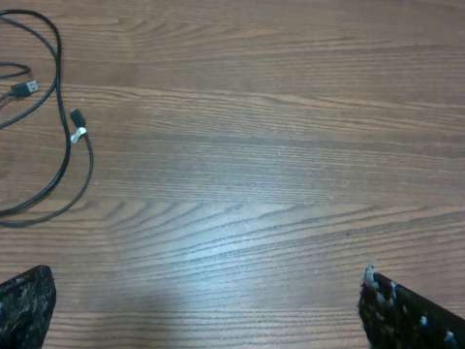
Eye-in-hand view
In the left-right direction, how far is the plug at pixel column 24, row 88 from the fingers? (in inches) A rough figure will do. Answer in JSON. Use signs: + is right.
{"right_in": -9}

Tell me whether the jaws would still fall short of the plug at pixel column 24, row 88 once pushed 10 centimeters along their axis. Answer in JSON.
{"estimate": true}

